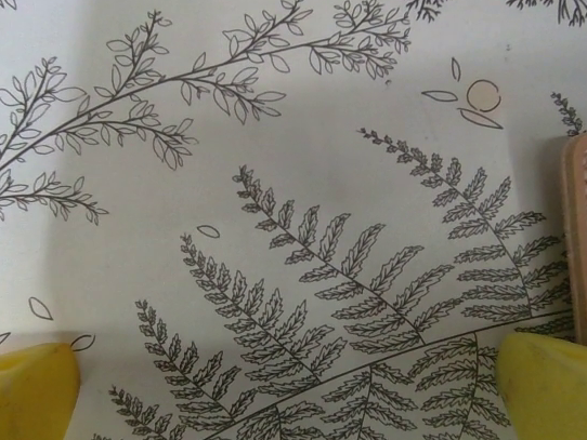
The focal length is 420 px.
Q1. Depth reading at pixel [222, 110]? No need to be exact. Answer in a sentence.
A1. I'd estimate 9 centimeters.

Q2. Depth reading at pixel [148, 111]? No need to be exact. Answer in a sentence.
A2. I'd estimate 9 centimeters.

Q3. Depth reading at pixel [311, 227]? No need to be exact. Answer in a sentence.
A3. I'd estimate 9 centimeters.

Q4. Depth reading at pixel [458, 360]? No need to be exact. Answer in a sentence.
A4. I'd estimate 10 centimeters.

Q5. Depth reading at pixel [521, 283]? No need to be exact. Answer in a sentence.
A5. I'd estimate 10 centimeters.

Q6. Depth reading at pixel [395, 87]? No need to be exact. Answer in a sentence.
A6. I'd estimate 9 centimeters.

Q7. For this image, determine the depth of pixel [53, 69]. No need to be exact. Tell me briefly.
A7. Depth: 9 centimeters.

